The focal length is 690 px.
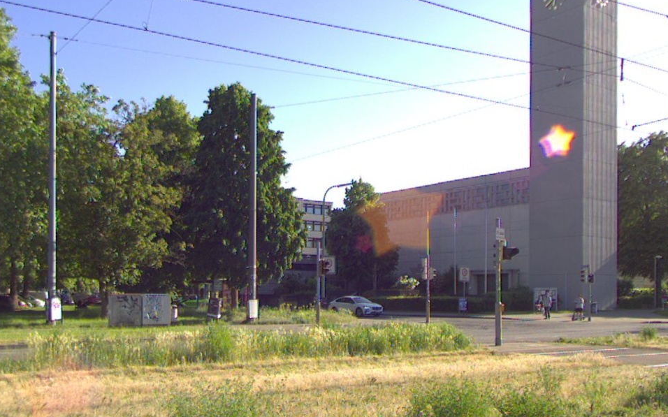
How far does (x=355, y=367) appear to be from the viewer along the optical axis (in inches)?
437

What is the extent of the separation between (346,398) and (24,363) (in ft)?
20.8

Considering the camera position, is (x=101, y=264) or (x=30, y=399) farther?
(x=101, y=264)

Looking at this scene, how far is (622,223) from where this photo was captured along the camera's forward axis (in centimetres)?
7136

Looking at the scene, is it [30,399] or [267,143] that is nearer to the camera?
[30,399]

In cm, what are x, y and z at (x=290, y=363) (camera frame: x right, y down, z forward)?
(-79, 265, 1203)

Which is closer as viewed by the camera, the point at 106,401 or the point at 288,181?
the point at 106,401

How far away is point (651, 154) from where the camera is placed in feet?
235

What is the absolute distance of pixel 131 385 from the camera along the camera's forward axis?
910 cm

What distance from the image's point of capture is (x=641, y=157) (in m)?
71.5

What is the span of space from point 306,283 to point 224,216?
94.7ft

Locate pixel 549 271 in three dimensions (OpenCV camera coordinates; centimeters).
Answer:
(1806, 522, 6004)

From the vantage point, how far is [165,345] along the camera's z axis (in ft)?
41.9

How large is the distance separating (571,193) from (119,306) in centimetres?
4441

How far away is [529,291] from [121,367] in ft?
164

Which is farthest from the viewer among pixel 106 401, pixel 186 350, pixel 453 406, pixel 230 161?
pixel 230 161

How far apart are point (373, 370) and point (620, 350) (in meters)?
7.94

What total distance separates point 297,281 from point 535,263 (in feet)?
87.0

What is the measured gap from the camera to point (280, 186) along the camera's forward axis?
50.5 m

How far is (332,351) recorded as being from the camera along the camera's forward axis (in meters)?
14.1

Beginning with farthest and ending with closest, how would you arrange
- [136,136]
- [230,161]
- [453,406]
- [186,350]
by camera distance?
[230,161]
[136,136]
[186,350]
[453,406]

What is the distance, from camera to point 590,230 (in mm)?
59535

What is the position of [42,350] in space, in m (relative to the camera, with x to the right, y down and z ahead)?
(-5.18, 2.41, 11.65)
